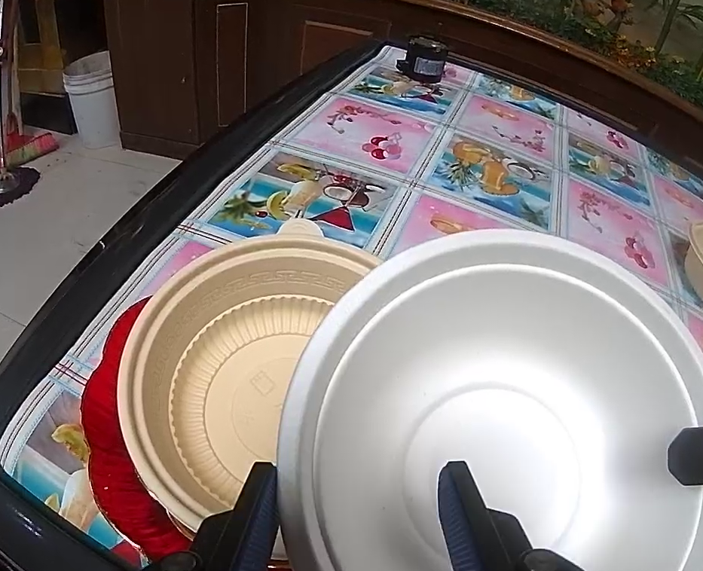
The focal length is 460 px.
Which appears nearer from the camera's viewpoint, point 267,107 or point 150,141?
point 267,107

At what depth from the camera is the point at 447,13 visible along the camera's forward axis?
1.169 m

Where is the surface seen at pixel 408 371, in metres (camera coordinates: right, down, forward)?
(0.020, 0.030, 0.159)

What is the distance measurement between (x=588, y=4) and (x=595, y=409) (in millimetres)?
1401

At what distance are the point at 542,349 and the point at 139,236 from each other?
0.303m

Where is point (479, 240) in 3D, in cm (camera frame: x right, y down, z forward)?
(4.2, -1.5, 14.8)

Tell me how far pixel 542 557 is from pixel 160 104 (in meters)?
1.787

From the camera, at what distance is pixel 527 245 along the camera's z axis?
148 millimetres

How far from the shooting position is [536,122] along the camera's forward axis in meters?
0.588

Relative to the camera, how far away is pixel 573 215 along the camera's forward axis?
440mm

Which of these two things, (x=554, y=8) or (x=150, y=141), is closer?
(x=554, y=8)

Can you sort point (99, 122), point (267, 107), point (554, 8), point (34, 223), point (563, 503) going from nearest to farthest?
point (563, 503), point (267, 107), point (554, 8), point (34, 223), point (99, 122)

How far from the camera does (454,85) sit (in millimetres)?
628

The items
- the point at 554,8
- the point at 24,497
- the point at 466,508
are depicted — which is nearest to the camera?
the point at 466,508

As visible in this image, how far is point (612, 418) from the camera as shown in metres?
0.153

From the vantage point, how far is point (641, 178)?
0.545 metres

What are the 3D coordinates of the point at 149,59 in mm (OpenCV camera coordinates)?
(-706, -823, 1395)

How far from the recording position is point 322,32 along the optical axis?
133.4 cm

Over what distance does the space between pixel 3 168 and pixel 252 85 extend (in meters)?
1.087

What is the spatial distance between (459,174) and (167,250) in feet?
0.942

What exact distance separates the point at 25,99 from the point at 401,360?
251.0 centimetres

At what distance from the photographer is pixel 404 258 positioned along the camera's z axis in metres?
0.145
